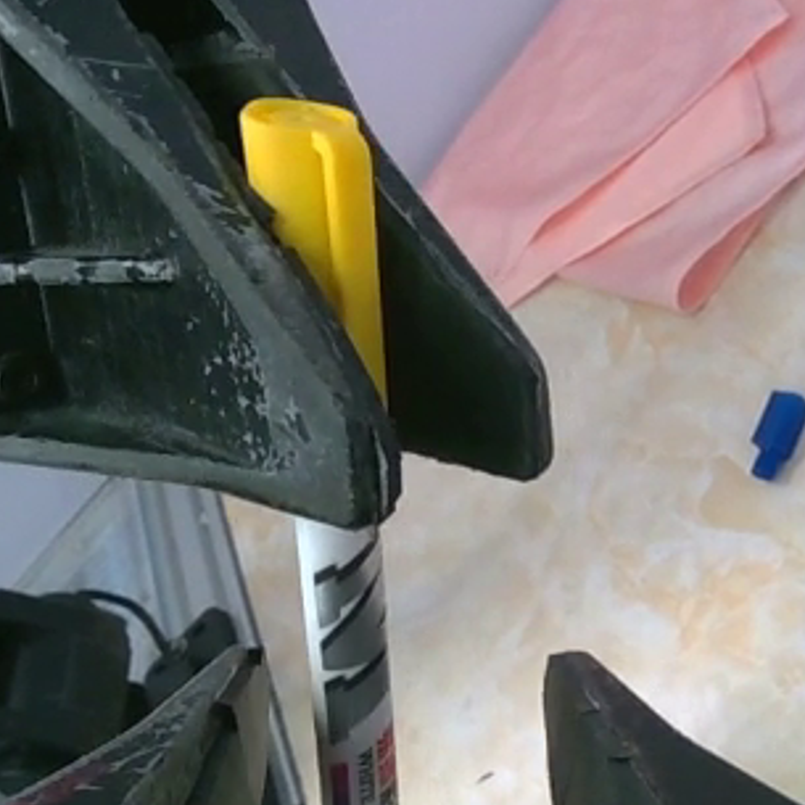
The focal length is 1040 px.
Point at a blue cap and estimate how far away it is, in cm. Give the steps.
Pixel: (787, 415)
Opposite edges: (760, 475), (794, 395)
Apparent span = sqrt((794 - 760)^2 + (475 - 395)^2) = 87 px
Physical span ≈ 3.3 cm
Distance = focal length * physical span / apparent span = 1040 * 3.3 / 87 = 39.4 cm
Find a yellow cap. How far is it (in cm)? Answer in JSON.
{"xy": [307, 151], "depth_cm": 9.8}
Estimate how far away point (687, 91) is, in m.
0.513
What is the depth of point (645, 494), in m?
0.432
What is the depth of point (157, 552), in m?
0.681
